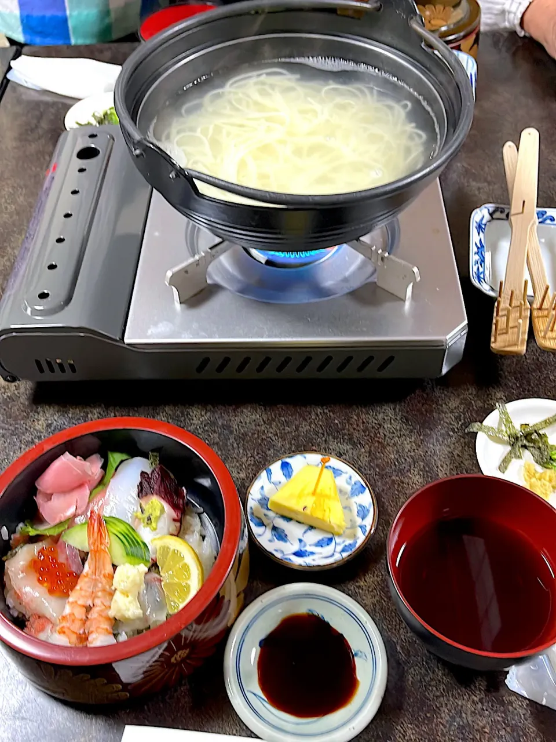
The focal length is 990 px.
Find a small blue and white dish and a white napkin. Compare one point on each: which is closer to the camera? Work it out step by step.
Small blue and white dish: at (302, 535), depth ≈ 64.3 cm
White napkin: at (65, 76), depth ≈ 99.8 cm
Comparison: 64.3 < 99.8
Closer to the camera: small blue and white dish
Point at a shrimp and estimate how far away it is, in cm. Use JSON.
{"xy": [102, 585], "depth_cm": 59.1}
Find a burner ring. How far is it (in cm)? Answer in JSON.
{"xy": [291, 269], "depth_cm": 74.3}
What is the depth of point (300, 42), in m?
0.771
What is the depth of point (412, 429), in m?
0.715
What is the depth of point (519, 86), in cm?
103.2
